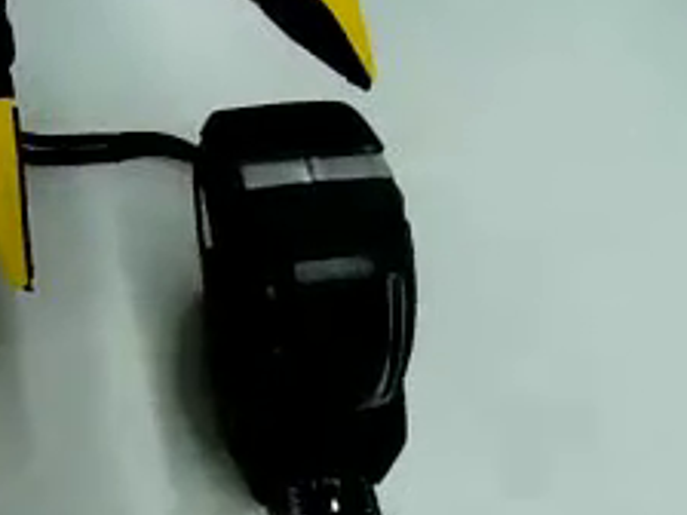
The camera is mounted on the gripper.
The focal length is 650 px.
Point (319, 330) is 0.065 m above the table.
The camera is 0.171 m above the table.
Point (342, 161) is 0.084 m above the table.
